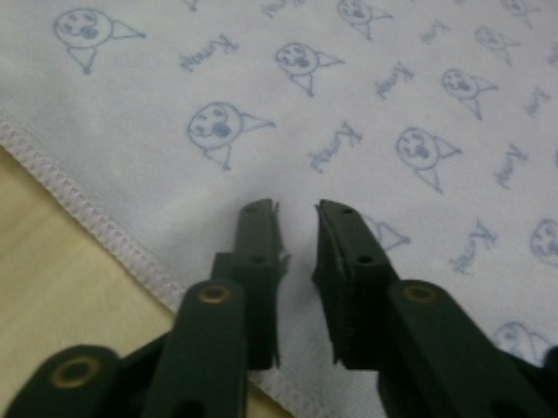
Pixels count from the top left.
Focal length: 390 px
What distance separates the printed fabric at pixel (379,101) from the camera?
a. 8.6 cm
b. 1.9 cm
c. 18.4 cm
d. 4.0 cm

c.

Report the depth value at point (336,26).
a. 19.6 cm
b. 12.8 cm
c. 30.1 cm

a.

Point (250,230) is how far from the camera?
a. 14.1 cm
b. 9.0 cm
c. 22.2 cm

b.

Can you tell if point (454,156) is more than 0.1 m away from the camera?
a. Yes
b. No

a.

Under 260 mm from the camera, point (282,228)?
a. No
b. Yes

b.

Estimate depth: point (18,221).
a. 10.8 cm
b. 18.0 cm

a.

